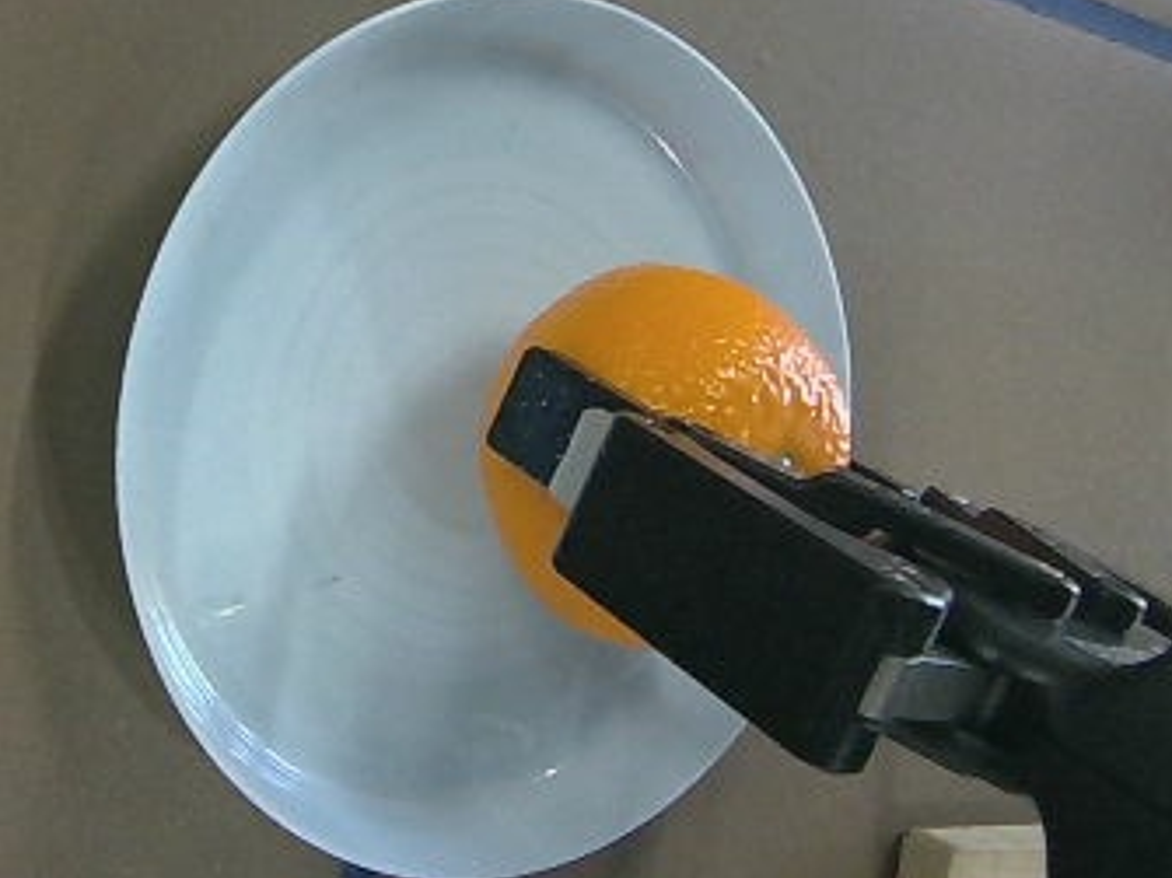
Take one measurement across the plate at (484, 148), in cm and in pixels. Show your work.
True span ≈ 18.8 cm
Edge pixels: (339, 856), (593, 1)
Apparent span = √((593 − 339)² + (856 − 1)²) = 892 px
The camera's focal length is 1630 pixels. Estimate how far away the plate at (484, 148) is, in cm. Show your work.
Distance from the camera = focal length × true span / apparent span = 1630 × 18.8 / 892 = 34.4 cm
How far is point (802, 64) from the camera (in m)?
0.415
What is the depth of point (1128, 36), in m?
0.483
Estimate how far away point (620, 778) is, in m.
0.372
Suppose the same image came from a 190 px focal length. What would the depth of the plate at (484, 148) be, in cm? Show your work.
Distance from the camera = focal length × true span / apparent span = 190 × 18.8 / 892 = 4.0 cm
